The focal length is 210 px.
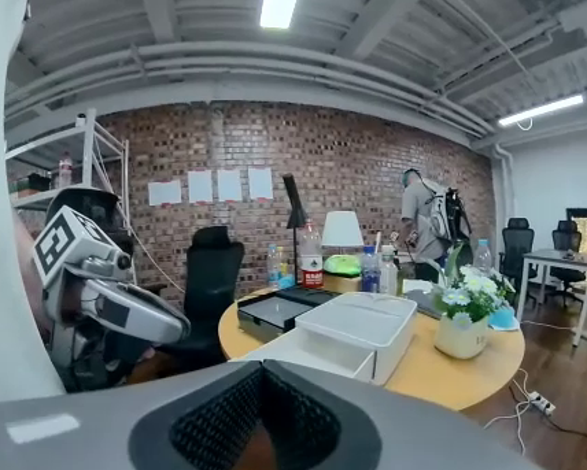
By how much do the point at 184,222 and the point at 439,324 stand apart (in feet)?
6.15

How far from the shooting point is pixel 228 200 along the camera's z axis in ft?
6.02

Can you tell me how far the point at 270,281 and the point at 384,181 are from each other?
2.08 meters

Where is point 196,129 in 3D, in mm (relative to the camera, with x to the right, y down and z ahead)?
(-886, -1039, 1771)

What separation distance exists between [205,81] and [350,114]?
5.302ft

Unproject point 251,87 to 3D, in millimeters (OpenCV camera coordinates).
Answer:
(-382, -1551, 1929)

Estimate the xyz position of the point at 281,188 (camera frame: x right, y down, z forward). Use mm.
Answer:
(-107, -451, 1999)

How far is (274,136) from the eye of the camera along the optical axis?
1999 millimetres

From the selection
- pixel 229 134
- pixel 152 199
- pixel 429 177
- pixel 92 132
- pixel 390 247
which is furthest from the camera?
pixel 429 177

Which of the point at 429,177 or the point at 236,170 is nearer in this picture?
the point at 236,170

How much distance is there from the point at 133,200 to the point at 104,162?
517mm

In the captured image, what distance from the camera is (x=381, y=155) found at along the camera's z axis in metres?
2.41

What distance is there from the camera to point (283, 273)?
93.1 cm

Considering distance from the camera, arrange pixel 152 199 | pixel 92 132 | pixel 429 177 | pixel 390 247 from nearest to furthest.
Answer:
pixel 390 247 → pixel 92 132 → pixel 152 199 → pixel 429 177

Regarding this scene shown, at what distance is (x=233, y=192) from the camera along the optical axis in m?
1.85

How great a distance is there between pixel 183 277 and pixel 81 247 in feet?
5.83

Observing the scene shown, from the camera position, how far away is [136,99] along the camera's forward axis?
61.99 inches

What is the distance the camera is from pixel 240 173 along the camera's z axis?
1.88 meters

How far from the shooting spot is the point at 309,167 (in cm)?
210.1

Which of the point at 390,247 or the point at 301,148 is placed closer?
the point at 390,247

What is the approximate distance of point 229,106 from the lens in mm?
1871

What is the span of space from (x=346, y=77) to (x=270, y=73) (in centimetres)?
73.4
